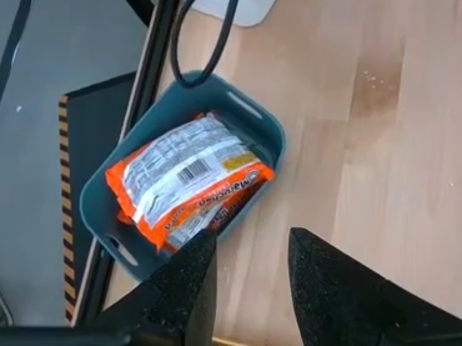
- Are my fingertips within 0.5 m of the teal bin near [100, 214]?
- yes
